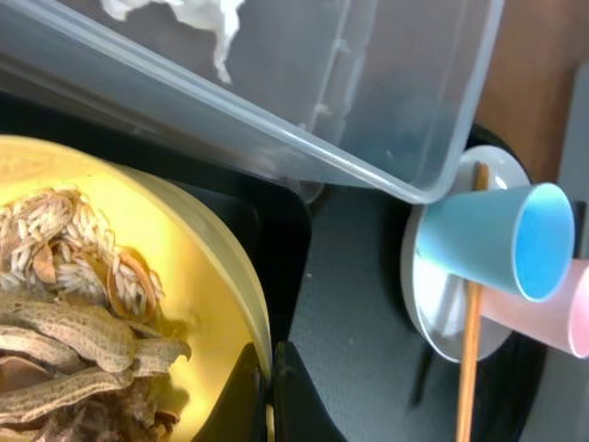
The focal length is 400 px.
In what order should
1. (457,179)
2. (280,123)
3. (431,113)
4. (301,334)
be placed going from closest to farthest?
(280,123), (431,113), (301,334), (457,179)

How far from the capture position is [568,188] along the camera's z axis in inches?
18.31

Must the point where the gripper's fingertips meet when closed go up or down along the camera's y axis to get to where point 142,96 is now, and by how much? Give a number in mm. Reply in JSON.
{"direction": "up", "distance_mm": 81}

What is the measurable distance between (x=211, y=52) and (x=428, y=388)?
0.327m

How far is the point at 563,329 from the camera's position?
0.303 m

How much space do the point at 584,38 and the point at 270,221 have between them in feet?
1.620

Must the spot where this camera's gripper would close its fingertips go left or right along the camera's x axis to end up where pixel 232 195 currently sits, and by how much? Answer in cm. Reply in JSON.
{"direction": "left", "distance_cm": 3.0}

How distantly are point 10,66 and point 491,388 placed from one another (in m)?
0.479

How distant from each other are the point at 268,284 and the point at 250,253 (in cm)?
2.1

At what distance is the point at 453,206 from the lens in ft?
0.960

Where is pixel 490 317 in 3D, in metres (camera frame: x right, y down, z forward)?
(0.175, 0.086, 0.364)

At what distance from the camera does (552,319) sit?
0.308m

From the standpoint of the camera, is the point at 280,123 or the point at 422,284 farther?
the point at 422,284

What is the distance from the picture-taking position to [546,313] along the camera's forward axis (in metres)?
0.311

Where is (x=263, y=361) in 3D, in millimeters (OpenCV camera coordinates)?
(-7, 29, 83)

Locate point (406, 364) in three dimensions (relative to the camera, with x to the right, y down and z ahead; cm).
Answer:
(9.4, 12.1, 34.0)

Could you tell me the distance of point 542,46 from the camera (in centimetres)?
43.9

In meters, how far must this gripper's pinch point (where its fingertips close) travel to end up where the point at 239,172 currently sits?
0.131

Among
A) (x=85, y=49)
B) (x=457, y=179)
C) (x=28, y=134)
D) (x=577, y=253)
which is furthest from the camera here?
(x=577, y=253)

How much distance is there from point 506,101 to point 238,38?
29.9cm

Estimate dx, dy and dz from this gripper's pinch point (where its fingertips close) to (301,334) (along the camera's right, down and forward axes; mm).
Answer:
(10, 44, 178)

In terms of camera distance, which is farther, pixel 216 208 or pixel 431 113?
pixel 216 208

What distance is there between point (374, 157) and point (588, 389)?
1.229ft

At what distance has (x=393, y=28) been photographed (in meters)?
0.249

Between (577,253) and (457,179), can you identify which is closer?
(457,179)

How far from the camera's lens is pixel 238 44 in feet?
0.756

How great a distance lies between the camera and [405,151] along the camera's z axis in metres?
0.204
